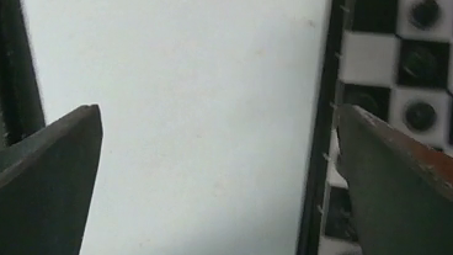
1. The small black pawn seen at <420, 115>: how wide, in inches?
0.8 in
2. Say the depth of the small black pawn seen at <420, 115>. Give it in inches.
12.3 in
